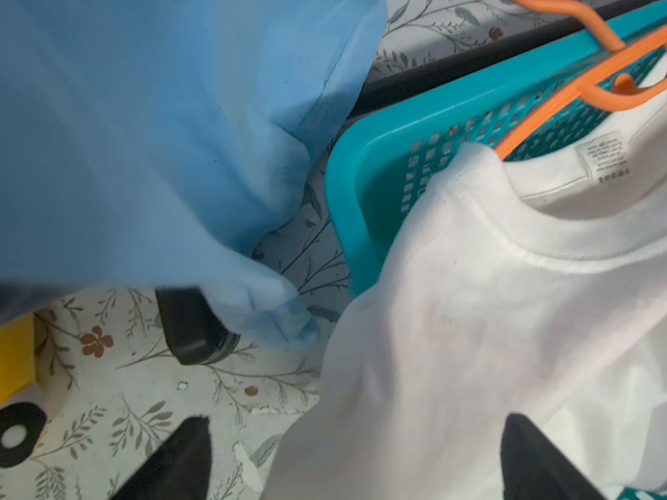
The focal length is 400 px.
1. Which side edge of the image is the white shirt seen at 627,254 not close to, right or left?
Left.
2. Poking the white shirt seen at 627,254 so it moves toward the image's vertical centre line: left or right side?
Right.
